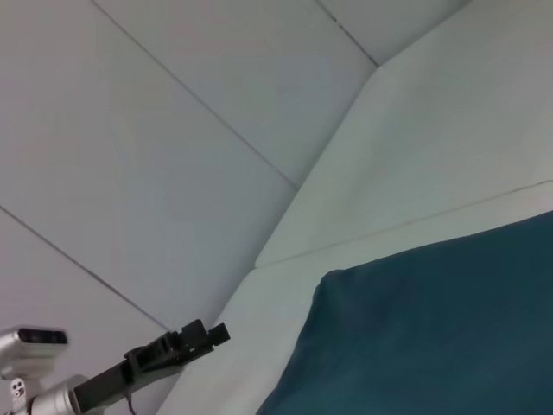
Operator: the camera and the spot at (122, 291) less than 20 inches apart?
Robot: no
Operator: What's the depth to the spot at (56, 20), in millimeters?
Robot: 921 millimeters
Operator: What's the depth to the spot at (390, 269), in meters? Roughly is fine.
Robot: 0.57 meters
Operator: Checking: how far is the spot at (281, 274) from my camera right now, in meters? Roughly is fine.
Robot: 0.86 meters
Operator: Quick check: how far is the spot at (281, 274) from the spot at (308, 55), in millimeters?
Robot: 559 millimeters
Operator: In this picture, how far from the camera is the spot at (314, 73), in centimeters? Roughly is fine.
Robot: 118 centimeters
